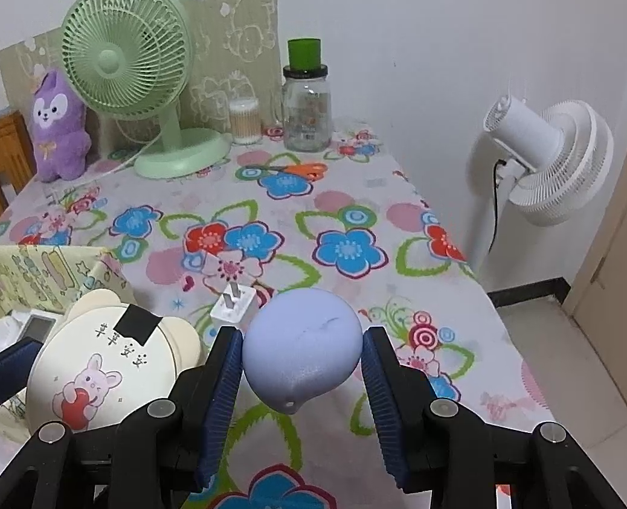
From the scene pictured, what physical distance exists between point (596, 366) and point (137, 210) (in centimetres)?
146.4

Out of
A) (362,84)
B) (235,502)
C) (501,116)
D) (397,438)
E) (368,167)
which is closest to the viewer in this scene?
(397,438)

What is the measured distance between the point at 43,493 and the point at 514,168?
0.812 meters

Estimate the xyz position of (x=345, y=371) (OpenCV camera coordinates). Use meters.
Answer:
(0.010, 0.038, 0.116)

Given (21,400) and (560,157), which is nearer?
(21,400)

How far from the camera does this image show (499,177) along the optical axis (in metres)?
0.688

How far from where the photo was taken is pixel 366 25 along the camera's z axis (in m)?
0.608

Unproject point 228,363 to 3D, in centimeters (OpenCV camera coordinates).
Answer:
(-2.4, 3.1, 10.1)

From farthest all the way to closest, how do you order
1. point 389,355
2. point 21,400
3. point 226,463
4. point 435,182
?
point 435,182 → point 226,463 → point 21,400 → point 389,355

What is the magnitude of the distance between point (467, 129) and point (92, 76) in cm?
76.5

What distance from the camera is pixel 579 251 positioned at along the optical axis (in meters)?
1.098

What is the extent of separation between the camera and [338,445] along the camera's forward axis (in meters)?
0.243

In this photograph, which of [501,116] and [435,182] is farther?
[435,182]

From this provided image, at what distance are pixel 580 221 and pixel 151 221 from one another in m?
1.242

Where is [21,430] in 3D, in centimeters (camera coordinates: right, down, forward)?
(-18.9, 11.8, 16.7)

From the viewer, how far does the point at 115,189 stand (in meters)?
0.543

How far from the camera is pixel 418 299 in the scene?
35.2 cm

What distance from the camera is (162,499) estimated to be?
53 mm

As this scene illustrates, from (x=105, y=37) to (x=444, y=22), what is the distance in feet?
2.036

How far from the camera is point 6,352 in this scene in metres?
0.109

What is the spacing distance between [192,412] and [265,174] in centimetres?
50.3

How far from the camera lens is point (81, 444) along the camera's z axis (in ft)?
0.212

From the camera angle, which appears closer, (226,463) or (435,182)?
(226,463)
